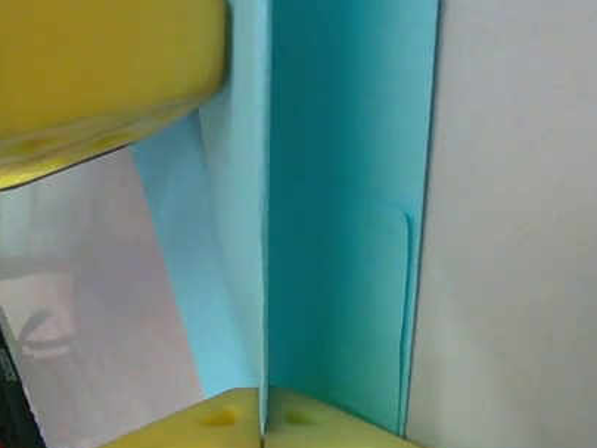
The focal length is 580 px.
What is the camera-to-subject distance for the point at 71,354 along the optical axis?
0.783ft

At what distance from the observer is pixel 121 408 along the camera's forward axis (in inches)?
7.40

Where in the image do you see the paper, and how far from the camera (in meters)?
(354,123), 0.082 meters

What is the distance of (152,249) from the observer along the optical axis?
155mm

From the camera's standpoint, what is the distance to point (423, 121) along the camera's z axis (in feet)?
0.244

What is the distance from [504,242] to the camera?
0.221 feet

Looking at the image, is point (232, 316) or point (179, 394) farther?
point (179, 394)

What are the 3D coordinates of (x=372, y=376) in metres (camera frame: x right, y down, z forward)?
(0.011, 0.022, 0.085)

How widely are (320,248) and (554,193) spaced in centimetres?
3.7

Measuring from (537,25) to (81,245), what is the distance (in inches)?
7.41

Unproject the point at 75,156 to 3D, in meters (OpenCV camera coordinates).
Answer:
(-0.039, -0.012, 0.098)

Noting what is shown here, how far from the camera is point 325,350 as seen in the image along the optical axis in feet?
0.302

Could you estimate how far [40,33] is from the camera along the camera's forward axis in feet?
0.217

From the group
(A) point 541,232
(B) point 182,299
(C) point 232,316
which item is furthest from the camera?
(B) point 182,299

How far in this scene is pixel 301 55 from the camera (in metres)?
0.086

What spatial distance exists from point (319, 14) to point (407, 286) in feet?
0.133

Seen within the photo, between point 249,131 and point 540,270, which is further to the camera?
point 249,131
